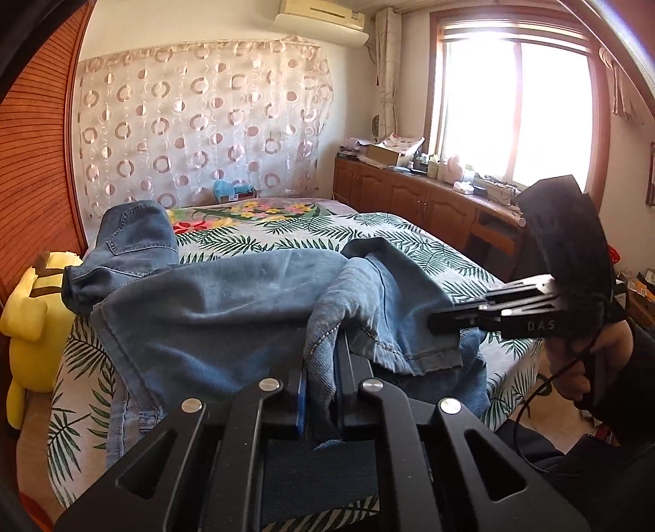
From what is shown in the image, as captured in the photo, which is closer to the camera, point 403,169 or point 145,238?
point 145,238

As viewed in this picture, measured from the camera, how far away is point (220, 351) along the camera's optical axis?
0.176m

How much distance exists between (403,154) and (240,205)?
1.221 metres

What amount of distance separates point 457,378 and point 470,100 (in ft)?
7.041

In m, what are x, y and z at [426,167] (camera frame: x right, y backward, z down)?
(0.804, -1.727, -0.834)

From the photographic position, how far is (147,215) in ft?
1.138

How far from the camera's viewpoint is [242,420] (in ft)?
0.207

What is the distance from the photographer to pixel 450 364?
0.544 ft

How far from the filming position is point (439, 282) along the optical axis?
36.2cm

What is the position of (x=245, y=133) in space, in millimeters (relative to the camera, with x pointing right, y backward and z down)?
(-615, -1715, -1122)

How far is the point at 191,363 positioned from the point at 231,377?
0.033 meters

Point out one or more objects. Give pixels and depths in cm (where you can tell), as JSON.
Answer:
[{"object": "pants", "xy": [229, 311], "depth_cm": 19.8}, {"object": "yellow toy", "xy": [29, 311]}, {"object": "bed", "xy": [409, 242], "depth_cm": 48.3}]

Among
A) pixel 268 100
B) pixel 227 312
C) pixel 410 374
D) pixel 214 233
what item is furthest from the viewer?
pixel 268 100

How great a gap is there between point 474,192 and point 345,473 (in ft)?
5.577

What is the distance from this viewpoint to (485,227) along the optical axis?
1.179 m

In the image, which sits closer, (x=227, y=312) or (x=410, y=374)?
(x=410, y=374)

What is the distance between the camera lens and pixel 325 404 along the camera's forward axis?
0.089 metres

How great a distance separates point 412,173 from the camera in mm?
1682
